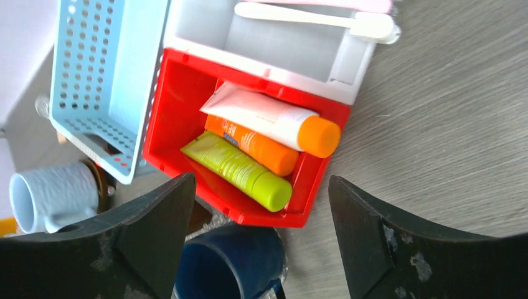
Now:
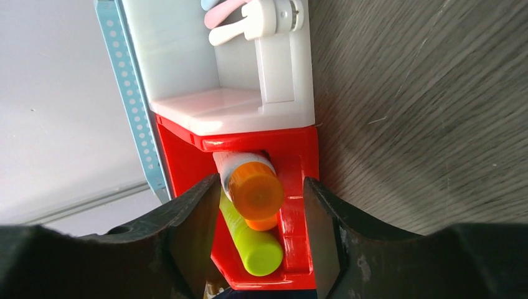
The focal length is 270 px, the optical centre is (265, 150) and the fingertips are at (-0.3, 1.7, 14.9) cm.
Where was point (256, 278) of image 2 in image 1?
[265, 212]
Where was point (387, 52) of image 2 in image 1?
[405, 78]
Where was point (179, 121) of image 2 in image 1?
[239, 66]
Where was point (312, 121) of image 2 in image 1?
[352, 103]
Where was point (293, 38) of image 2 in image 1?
[370, 46]
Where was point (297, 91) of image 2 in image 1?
[357, 80]
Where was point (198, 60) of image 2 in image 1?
[219, 18]
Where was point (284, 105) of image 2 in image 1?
[345, 85]
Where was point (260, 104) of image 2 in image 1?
[328, 78]
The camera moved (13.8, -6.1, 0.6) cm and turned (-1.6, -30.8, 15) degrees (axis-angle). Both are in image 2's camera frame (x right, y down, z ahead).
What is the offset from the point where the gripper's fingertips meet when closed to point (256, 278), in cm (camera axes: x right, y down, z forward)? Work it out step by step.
Same point in image 1: (265, 212)
Lens distortion: small
Without the rotation = (265, 212) rotated by (1.6, 30.8, -15) degrees = (443, 190)
Shift in x = 443 - 256 = 187 px
Pixels from centre = 443 - 265 = 178 px
Depth = (focal length * move right - pixels from centre * move ahead) / shift = (270 * 13.8 - 178 * 0.6) / 187 = (3726 - 106.8) / 187 = 3619.2 / 187 = 19.4 cm
Right of the camera = (x - centre x) * depth / focal length = (256 - 265) * 19.4 / 270 = -0.6 cm
Down from the camera = (y - centre y) * depth / focal length = (278 - 150) * 19.4 / 270 = 9.2 cm
Offset = (right, down, depth) - fingertips = (-0.6, 9.2, 19.4) - (-0.3, 1.7, 14.9) = (-0.3, 7.5, 4.5) cm
Would the fingertips close on that exact spot? no
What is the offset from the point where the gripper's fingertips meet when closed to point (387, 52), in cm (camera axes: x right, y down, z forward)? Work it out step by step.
Same point in image 1: (405, 78)
Lens distortion: small
Without the rotation = (405, 78) rotated by (1.6, 30.8, -15) degrees = (649, -62)
Shift in x = 649 - 387 = 262 px
Pixels from centre = 649 - 265 = 384 px
Depth = (focal length * move right - pixels from centre * move ahead) / shift = (270 * 13.8 - 384 * 0.6) / 262 = (3726 - 230.4) / 262 = 3495.6 / 262 = 13.3 cm
Right of the camera = (x - centre x) * depth / focal length = (387 - 265) * 13.3 / 270 = 6.0 cm
Down from the camera = (y - centre y) * depth / focal length = (52 - 150) * 13.3 / 270 = -4.8 cm
Offset = (right, down, depth) - fingertips = (6.0, -4.8, 13.3) - (-0.3, 1.7, 14.9) = (6.3, -6.5, -1.6) cm
Would the fingertips close on that exact spot? no
